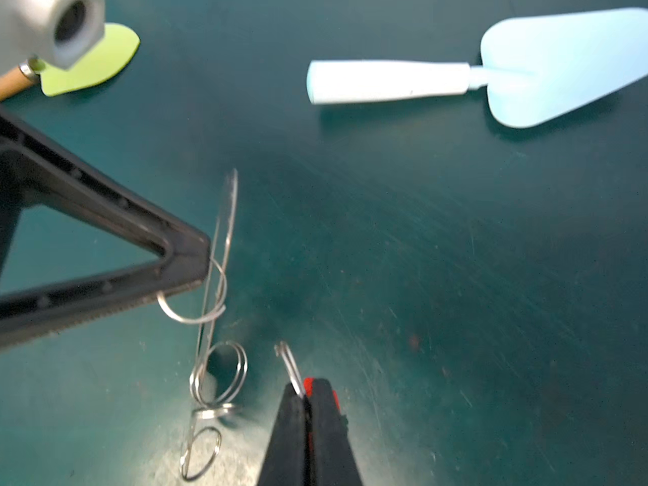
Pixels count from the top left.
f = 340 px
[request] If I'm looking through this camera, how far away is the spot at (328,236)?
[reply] Seen from the camera, the spot at (328,236) lies at a depth of 22.1 centimetres.
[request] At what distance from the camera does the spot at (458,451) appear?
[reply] Relative to the camera, the spot at (458,451) sits at a depth of 18.6 centimetres.
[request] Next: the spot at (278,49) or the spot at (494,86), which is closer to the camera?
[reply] Of the two, the spot at (278,49) and the spot at (494,86), the one nearest the camera is the spot at (494,86).
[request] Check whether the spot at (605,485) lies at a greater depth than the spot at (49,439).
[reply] No
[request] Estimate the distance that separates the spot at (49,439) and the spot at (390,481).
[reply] Measured in 3D, the distance from the spot at (49,439) to the spot at (390,481) is 22.0 centimetres.
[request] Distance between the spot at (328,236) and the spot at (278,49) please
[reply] The segment joining the spot at (328,236) and the spot at (278,49) has a length of 15.5 centimetres.
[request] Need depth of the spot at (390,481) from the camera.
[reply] From the viewpoint of this photo, the spot at (390,481) is 18.9 centimetres away.
